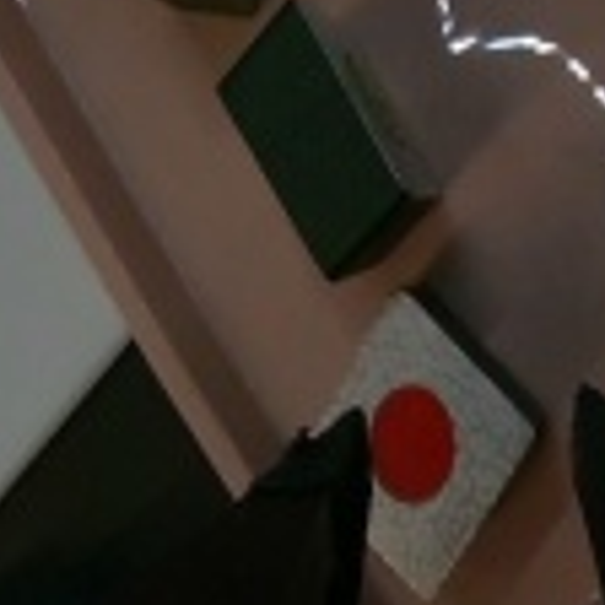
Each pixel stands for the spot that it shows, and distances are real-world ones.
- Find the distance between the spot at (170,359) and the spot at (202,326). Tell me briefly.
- Roughly 10 millimetres.
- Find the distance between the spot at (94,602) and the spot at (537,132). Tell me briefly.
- Roughly 136 millimetres.
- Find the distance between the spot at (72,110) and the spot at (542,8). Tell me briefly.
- Roughly 111 millimetres.
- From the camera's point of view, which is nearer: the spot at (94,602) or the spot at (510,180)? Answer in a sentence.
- The spot at (510,180) sits closer.
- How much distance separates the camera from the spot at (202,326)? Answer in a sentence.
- The spot at (202,326) sits about 205 millimetres away.
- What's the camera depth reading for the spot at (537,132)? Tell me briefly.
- Approximately 183 millimetres.
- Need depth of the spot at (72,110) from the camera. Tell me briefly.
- About 210 millimetres.
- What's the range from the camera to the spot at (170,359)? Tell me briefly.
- About 199 millimetres.
